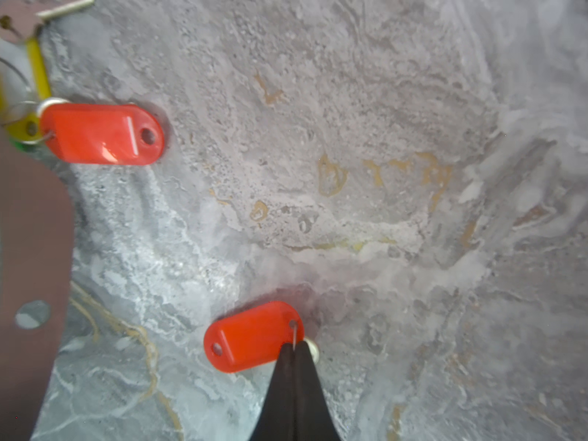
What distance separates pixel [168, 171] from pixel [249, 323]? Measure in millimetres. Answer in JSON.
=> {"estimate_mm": 71}
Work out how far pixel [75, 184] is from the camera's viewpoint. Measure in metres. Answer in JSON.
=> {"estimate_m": 0.109}
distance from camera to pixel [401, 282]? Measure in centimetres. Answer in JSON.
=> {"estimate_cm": 11.2}
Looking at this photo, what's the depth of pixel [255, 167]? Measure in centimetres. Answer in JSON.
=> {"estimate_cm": 10.7}
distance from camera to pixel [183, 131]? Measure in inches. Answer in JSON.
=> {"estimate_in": 4.1}
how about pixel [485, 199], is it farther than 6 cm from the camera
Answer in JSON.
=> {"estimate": true}
